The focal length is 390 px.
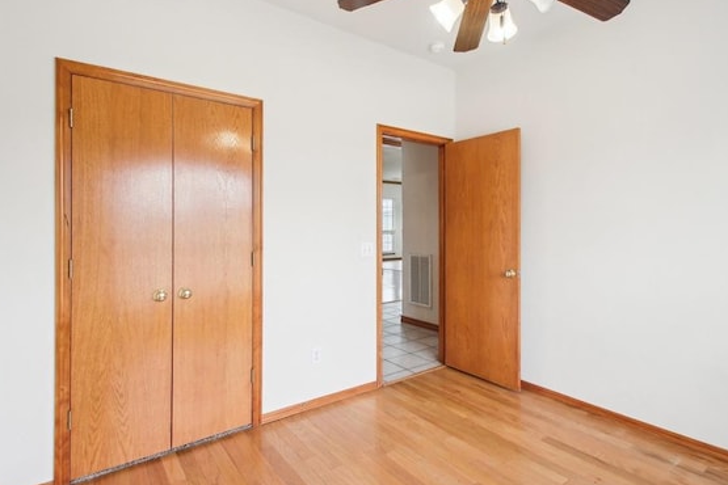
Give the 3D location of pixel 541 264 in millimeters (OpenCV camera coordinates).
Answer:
(1383, 167, 2997)

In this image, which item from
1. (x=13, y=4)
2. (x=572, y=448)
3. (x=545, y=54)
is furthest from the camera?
(x=545, y=54)

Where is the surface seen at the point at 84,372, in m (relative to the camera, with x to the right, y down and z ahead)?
(-1.40, 0.66, 2.09)

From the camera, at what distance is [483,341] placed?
327 centimetres

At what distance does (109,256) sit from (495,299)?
263 cm

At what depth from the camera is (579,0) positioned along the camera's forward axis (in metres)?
1.55

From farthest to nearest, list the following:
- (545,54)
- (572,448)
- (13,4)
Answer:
(545,54) > (572,448) > (13,4)

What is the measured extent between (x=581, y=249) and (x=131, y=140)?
291cm

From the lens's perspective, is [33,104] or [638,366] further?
[638,366]

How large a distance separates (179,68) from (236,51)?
38cm

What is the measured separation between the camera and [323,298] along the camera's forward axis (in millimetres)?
2888

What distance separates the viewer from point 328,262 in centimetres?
290

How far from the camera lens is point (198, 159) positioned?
2.37m

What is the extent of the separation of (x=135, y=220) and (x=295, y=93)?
129 cm

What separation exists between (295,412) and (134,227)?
1.58m

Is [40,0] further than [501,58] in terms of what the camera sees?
No

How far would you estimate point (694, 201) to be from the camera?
2.16 m

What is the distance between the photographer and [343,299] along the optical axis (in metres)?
2.99

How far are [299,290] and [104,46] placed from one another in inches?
69.3

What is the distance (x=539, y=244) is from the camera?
3002mm

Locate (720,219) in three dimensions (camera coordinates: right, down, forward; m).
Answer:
(1.97, -0.13, 2.06)

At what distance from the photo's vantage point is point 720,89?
204 cm

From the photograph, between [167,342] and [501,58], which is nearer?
[167,342]
